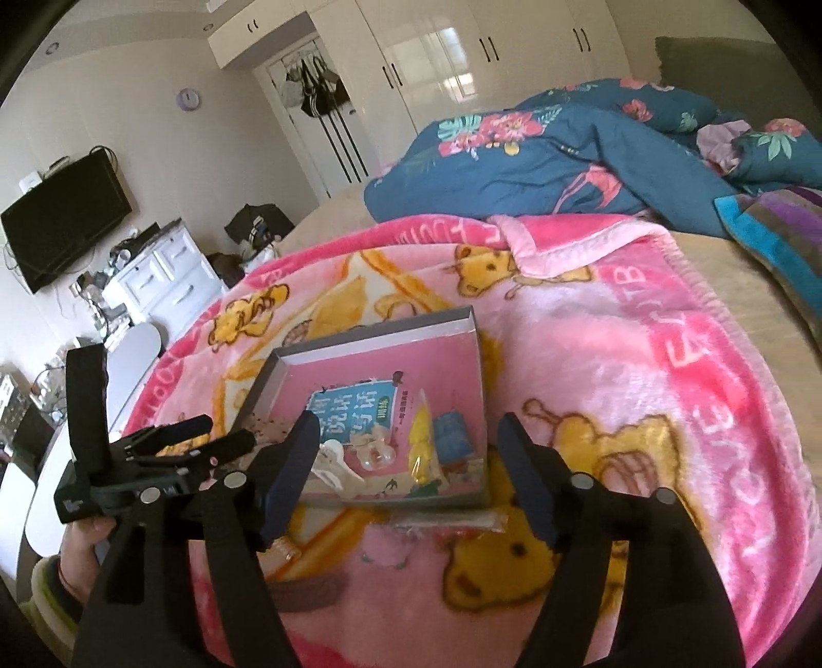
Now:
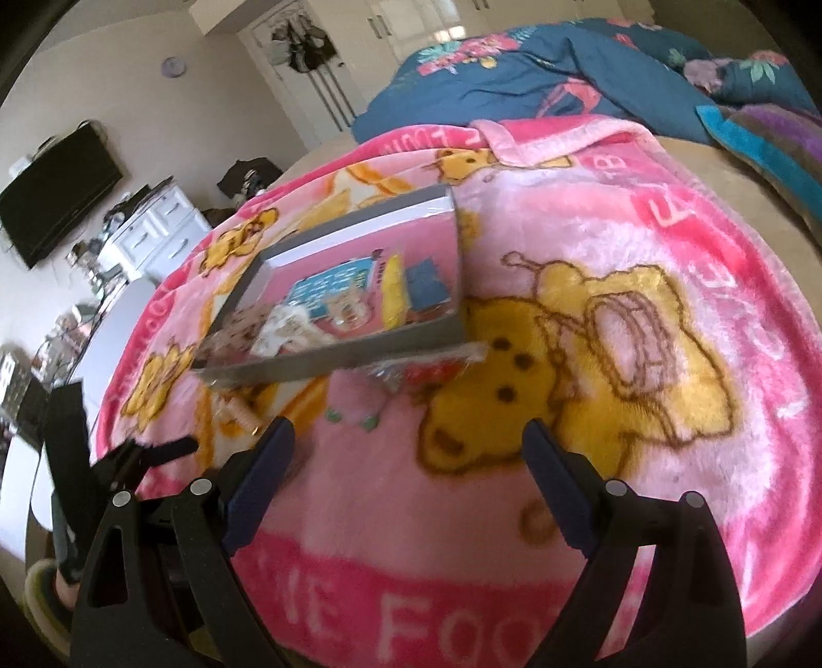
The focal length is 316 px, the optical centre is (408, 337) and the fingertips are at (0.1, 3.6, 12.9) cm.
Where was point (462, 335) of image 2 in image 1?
[486, 500]
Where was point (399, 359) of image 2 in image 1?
[427, 522]
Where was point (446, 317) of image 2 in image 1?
[472, 486]
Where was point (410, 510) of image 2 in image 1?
[435, 638]
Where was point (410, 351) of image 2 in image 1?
[436, 511]
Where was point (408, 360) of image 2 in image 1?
[436, 524]
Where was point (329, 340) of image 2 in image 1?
[357, 481]
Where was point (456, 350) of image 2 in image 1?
[479, 516]
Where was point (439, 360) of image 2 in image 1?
[464, 527]
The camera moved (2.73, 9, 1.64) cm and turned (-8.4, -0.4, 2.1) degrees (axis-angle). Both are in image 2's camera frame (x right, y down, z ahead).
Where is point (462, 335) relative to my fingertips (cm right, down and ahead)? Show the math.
Match in image 1: (486, 500)
Lens distortion: too large to triangulate
Estimated depth ≈ 21.2 cm
Right of the camera = (x - centre x) * depth / focal length = (462 - 408) * 21.2 / 316 = 3.6 cm
Down from the camera = (y - centre y) * depth / focal length = (335 - 337) * 21.2 / 316 = -0.1 cm
Offset = (right, down, depth) - fingertips = (3.6, -0.1, 21.2) - (0.1, 3.6, 12.9) = (3.5, -3.7, 8.3) cm
If I closed now, would that point be between the fingertips? no
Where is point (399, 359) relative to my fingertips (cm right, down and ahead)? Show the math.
Match in image 1: (427, 522)
Lens distortion: too large to triangulate
Estimated depth ≈ 20.7 cm
Right of the camera = (x - centre x) * depth / focal length = (399 - 408) * 20.7 / 316 = -0.6 cm
Down from the camera = (y - centre y) * depth / focal length = (359 - 337) * 20.7 / 316 = 1.4 cm
Offset = (right, down, depth) - fingertips = (-0.6, 1.4, 20.7) - (0.1, 3.6, 12.9) = (-0.7, -2.2, 7.8) cm
If I closed now, would that point be between the fingertips? no
